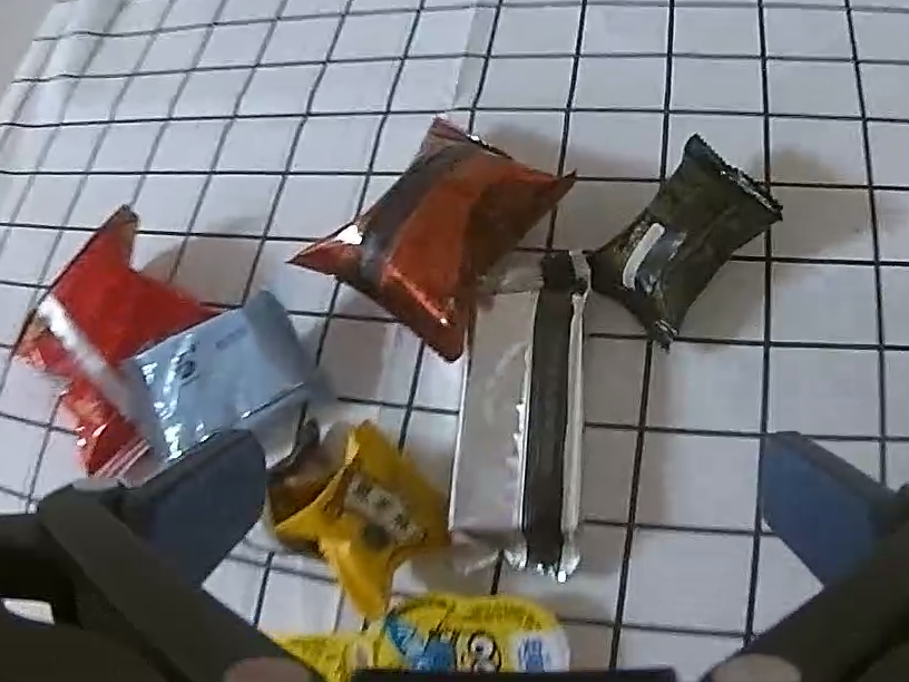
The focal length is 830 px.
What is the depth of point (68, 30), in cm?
51.7
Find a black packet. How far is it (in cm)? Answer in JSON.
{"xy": [677, 247], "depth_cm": 31.5}
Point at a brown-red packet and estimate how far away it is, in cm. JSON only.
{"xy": [440, 247], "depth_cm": 31.8}
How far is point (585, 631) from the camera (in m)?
0.28
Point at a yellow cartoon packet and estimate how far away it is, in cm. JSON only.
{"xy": [455, 642], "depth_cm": 27.2}
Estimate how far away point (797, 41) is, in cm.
39.2
